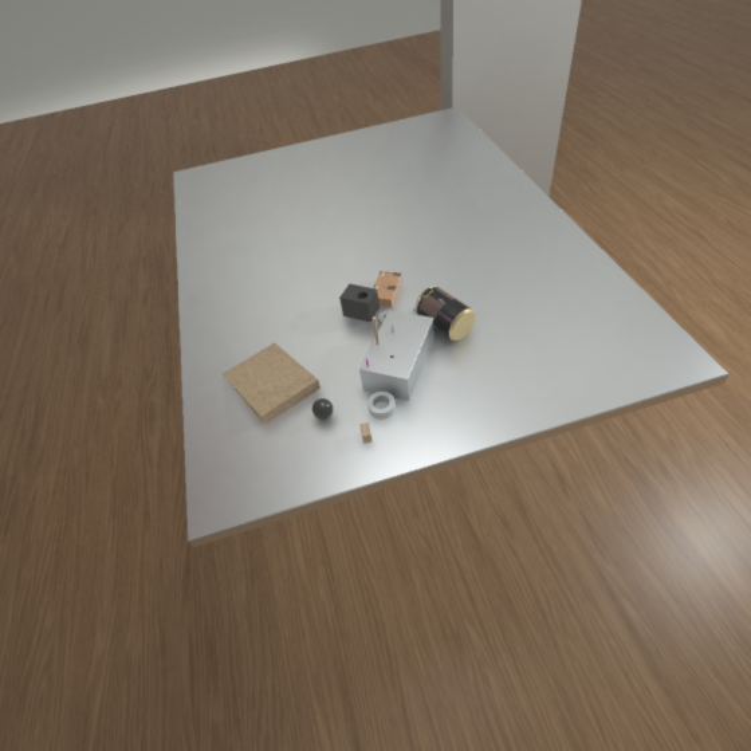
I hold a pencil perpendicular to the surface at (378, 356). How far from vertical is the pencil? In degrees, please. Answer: 0
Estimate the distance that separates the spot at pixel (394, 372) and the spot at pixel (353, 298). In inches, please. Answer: 9.5
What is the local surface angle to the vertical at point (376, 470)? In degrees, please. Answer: 90
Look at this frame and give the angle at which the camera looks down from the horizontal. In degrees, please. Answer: 49
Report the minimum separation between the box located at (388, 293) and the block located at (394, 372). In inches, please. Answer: 3.1
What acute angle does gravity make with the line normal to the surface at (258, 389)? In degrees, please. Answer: 9
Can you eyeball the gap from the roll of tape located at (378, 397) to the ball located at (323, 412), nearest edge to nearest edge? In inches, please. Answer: 2.5
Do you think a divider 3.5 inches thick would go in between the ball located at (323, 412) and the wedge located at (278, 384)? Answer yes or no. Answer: no
